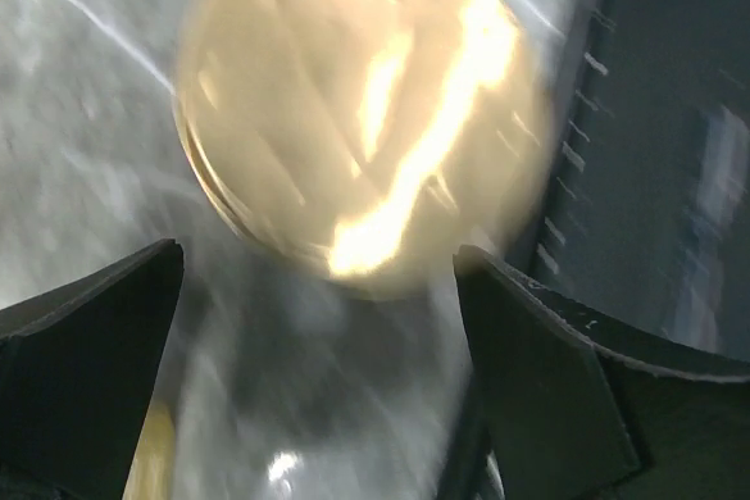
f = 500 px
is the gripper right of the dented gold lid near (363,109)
No
